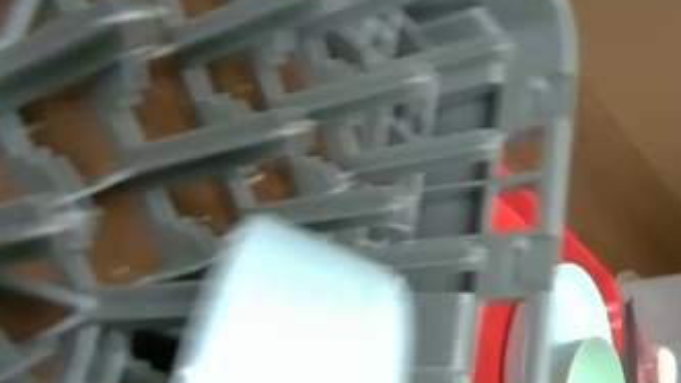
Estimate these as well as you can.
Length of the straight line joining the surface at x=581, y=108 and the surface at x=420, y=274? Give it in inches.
14 inches.

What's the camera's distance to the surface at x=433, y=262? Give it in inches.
14 inches.

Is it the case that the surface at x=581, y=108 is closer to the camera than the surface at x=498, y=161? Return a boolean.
False

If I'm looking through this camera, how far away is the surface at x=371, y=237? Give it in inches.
14 inches.

